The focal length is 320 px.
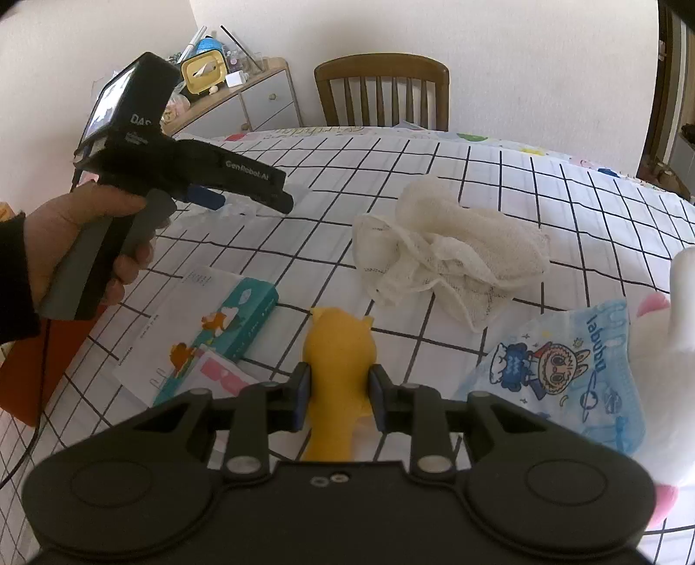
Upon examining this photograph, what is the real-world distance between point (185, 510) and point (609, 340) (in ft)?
0.587

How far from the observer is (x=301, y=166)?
36.4 cm

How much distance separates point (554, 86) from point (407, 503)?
113.7cm

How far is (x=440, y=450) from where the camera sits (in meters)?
0.061

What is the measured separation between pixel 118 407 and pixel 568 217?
0.413 meters

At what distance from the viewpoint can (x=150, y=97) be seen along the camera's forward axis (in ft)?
0.492

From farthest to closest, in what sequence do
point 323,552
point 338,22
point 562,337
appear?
point 338,22 → point 562,337 → point 323,552

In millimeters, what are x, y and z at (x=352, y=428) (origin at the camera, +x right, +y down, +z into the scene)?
(4, 57, 132)

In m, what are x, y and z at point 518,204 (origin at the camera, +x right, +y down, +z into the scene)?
(0.163, -0.085, 0.259)

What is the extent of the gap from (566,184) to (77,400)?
0.519m

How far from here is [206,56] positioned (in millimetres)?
739

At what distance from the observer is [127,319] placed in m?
0.250

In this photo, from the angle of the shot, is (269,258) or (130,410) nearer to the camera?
(130,410)

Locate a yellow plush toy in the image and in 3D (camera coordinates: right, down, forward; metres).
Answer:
(339,347), at (-0.001, 0.022, 0.137)

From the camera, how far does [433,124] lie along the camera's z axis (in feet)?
2.789

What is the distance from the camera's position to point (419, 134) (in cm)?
37.7

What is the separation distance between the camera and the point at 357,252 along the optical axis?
218 millimetres
